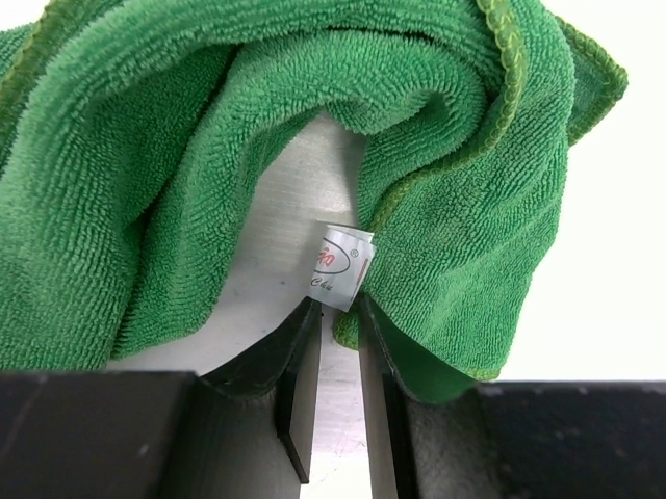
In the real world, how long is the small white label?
2.9 cm
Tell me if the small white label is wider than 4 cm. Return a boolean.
false
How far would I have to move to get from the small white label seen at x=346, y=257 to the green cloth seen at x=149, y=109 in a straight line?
8.2 cm
